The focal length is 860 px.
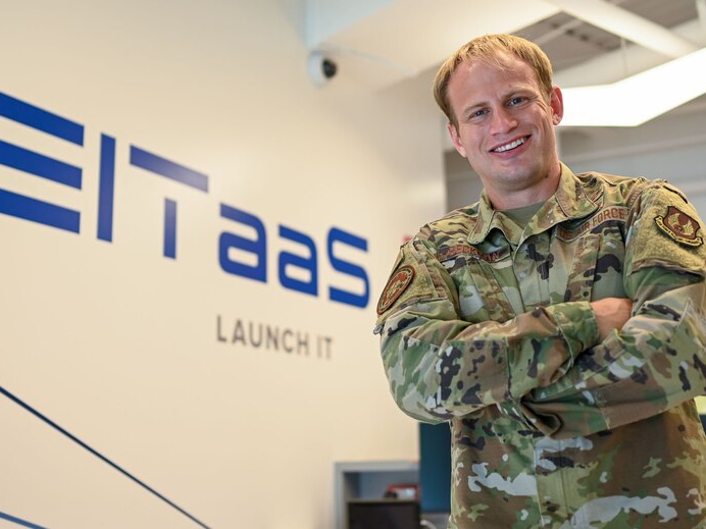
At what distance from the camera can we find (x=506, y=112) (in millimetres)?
1549

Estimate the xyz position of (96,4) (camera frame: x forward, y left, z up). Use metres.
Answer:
(3.65, 1.08, 1.10)

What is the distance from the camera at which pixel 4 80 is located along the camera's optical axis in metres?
3.18

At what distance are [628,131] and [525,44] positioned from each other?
18.0 ft

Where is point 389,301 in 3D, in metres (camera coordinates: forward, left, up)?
(1.53, -0.06, -0.07)

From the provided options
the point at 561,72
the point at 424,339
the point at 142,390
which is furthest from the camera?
the point at 561,72

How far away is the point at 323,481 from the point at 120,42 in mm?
2414

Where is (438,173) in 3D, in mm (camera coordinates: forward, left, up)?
(6183, -611, 652)

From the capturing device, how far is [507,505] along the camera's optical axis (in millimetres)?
1299

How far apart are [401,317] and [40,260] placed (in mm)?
2117

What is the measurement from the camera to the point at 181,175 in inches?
154

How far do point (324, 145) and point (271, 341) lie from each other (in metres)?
1.31

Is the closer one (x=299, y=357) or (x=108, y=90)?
(x=108, y=90)

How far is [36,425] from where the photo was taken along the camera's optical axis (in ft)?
10.1

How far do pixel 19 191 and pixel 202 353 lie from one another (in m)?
1.13

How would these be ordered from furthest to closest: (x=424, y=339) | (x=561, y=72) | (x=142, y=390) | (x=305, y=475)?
(x=561, y=72), (x=305, y=475), (x=142, y=390), (x=424, y=339)

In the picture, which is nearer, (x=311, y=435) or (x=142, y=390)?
(x=142, y=390)

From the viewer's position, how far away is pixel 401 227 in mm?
5627

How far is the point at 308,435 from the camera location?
451 cm

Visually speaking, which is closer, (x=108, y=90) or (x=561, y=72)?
(x=108, y=90)

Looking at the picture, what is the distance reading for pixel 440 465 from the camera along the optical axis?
3.76m

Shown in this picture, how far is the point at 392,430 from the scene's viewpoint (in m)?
5.29

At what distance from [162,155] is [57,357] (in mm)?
1086
